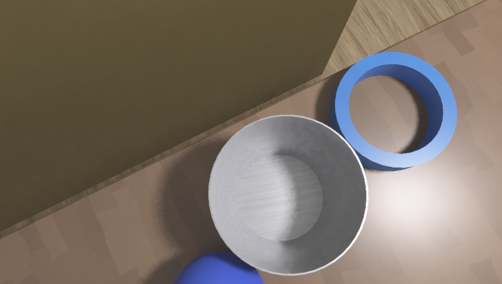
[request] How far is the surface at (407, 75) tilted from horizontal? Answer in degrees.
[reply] 90
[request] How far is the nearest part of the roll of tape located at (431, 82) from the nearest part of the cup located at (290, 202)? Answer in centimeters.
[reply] 2.3
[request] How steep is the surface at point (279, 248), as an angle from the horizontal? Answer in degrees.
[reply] 67
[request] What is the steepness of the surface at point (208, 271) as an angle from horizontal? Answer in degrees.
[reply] 49
